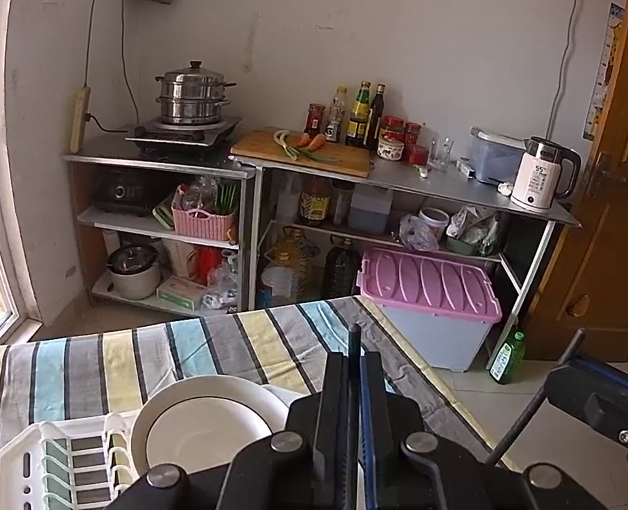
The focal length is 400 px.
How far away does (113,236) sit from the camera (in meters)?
1.550

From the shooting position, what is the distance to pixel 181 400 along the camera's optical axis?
1.138ft

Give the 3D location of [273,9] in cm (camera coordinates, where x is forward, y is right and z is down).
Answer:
(137.1, -18.7, -98.4)

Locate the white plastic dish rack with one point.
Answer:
(32,494)

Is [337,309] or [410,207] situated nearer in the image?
[337,309]

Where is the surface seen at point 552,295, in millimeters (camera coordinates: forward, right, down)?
(1411, 974, 166)

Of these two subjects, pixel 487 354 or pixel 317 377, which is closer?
pixel 317 377

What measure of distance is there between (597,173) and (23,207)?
78.62 inches

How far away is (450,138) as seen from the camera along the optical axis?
1519 millimetres

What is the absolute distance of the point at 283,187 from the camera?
154.6cm

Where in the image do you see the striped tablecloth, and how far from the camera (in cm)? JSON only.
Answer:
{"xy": [58, 378], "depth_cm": 41.6}

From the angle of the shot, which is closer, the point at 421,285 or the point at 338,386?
the point at 338,386

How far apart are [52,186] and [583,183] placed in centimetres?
191.7

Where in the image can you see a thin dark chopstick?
(352, 461)

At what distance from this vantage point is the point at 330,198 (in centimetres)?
157.7

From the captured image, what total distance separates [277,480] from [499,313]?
1.449 metres

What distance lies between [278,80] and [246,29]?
0.260m

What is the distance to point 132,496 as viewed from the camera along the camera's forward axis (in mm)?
61

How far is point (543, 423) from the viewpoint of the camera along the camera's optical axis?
4.196 feet

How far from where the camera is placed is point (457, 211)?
1598 mm
